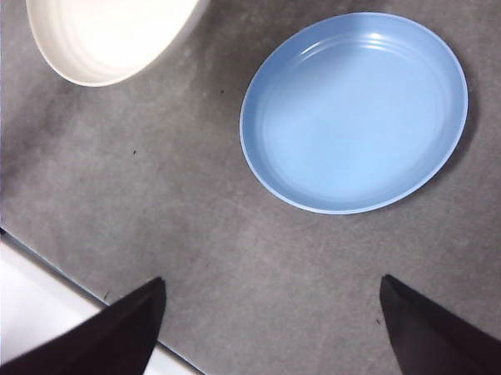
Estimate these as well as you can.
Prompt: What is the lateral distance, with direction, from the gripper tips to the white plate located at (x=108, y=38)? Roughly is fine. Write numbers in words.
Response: fifteen centimetres left

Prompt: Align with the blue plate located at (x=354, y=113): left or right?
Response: right

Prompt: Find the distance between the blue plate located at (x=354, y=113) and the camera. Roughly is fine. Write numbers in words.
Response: thirty-five centimetres

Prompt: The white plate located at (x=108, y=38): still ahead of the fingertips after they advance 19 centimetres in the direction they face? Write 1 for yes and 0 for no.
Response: 1

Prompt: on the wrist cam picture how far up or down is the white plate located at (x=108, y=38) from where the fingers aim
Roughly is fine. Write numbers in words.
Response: eight centimetres up

